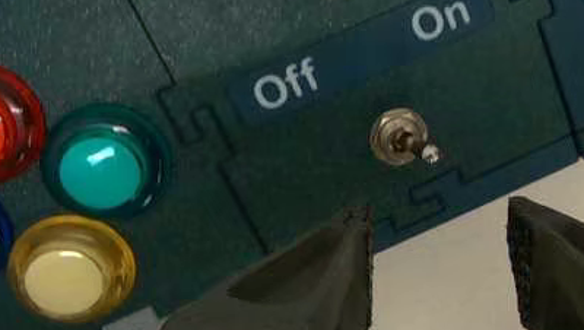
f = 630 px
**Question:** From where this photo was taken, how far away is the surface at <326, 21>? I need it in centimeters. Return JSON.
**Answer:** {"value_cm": 17}

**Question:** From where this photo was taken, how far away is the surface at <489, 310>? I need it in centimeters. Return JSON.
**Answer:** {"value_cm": 30}

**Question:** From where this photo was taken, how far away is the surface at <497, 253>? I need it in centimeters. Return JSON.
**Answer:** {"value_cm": 29}

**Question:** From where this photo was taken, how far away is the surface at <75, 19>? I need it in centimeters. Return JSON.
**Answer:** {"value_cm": 17}

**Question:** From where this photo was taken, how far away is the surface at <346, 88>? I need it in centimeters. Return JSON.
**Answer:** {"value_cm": 17}

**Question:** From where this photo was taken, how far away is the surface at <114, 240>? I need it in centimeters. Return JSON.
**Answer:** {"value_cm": 19}

